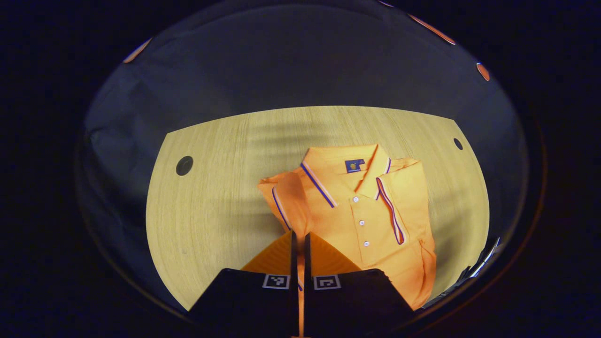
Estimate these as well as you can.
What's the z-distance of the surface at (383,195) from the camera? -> 25.6 centimeters
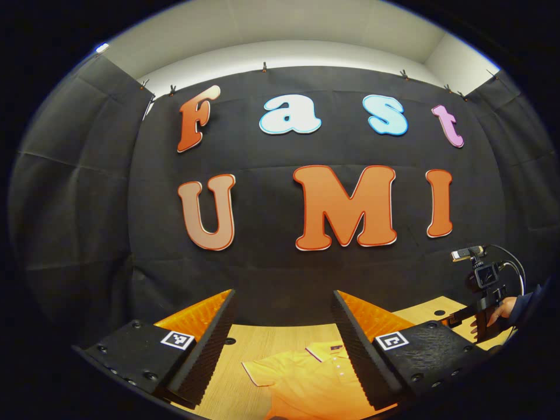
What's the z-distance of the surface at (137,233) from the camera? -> 49.1 centimeters
